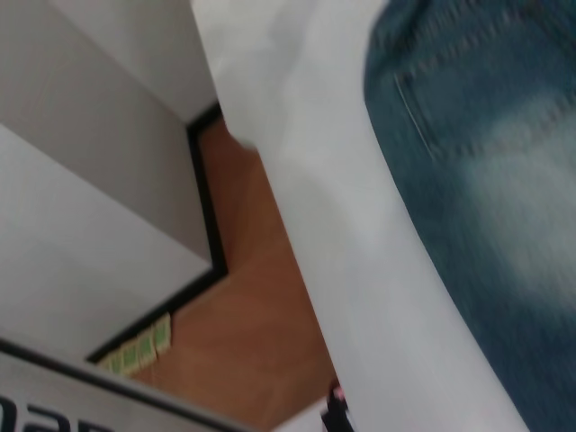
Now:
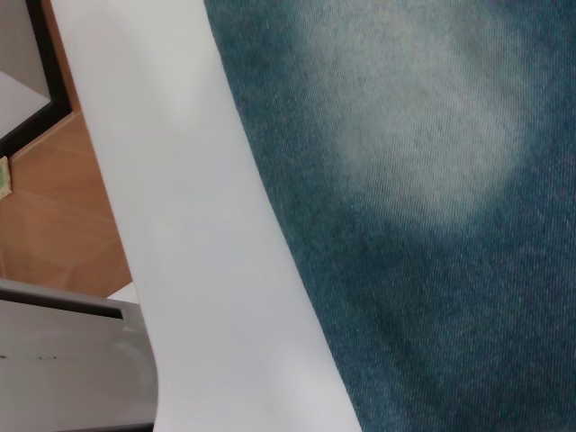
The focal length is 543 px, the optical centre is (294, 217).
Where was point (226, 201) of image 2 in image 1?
[415, 309]
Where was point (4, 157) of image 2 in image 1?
[168, 315]
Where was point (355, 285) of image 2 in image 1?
[538, 373]
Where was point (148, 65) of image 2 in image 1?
[345, 212]
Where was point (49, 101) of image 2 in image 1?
[210, 265]
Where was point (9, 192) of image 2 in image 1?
[169, 347]
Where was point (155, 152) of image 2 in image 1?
[353, 275]
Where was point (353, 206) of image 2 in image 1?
[528, 309]
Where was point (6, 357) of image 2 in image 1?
out of view
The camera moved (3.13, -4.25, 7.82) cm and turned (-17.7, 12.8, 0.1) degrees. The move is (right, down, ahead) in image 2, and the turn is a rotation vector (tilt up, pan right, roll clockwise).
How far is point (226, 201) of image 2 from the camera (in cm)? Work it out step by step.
Same point in image 1: (415, 309)
Lens distortion: small
Without the rotation = (415, 309) rotated by (17.7, -12.8, -0.1) degrees = (291, 139)
Parallax in x = 291 - 226 = 65 px
Pixels from centre = 291 - 294 = -3 px
Depth = (focal length * move right - pixels from centre * move ahead) / parallax = (543 * 3.13 - (-3) * 7.82) / 65 = (1699.59 - (-23.46)) / 65 = 1723.05 / 65 = 26.5 cm
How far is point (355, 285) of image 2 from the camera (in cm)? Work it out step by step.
Same point in image 1: (538, 373)
Lens distortion: small
Without the rotation = (538, 373) rotated by (17.7, -12.8, -0.1) degrees = (397, 196)
Parallax in y = 196 - 285 = -89 px
Pixels from centre = 196 - 217 = -21 px
Depth = (focal length * move down - pixels from centre * move ahead) / parallax = (543 * (-4.25) - (-21) * 7.82) / (-89) = (-2307.75 - (-164.22)) / (-89) = -2143.53 / (-89) = 24.1 cm
